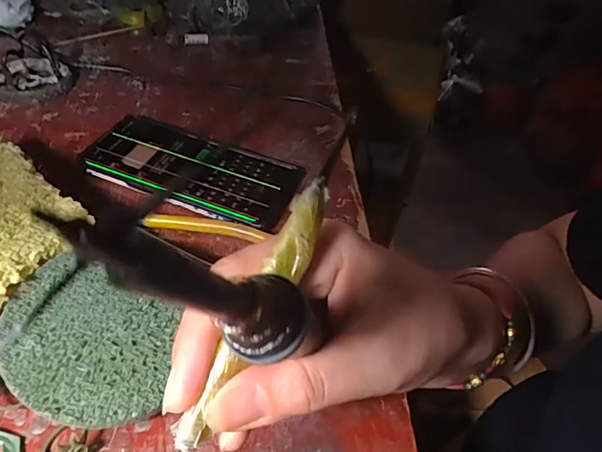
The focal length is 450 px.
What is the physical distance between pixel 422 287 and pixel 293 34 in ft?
1.51

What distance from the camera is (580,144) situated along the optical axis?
1.57 m

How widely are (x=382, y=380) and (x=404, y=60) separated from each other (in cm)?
73.1

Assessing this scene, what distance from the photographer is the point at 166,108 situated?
0.44 m

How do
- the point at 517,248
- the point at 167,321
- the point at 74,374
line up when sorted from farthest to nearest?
the point at 517,248, the point at 167,321, the point at 74,374

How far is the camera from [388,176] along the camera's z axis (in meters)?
0.93

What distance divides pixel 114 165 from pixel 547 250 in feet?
1.08

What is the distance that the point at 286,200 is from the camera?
353mm

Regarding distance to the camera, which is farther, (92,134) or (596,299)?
(92,134)

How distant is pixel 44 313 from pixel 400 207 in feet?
2.78

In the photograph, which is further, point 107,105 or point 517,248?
point 107,105

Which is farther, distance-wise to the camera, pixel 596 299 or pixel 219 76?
pixel 219 76

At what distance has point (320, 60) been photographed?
0.55 m

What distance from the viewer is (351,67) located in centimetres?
81.2

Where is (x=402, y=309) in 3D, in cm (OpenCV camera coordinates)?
(3.9, 3.1, 17.3)

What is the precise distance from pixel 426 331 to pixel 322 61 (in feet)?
1.47

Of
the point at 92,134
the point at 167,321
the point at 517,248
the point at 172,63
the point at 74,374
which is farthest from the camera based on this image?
the point at 172,63

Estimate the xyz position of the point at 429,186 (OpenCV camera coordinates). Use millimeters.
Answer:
(422, -129, 1494)

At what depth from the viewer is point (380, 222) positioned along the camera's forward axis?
1026mm

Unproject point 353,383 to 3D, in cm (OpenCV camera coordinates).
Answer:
(1.8, 5.3, 15.4)

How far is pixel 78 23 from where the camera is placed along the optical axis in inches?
21.43

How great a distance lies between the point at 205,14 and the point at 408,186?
1.885 ft

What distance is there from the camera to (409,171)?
0.94 m
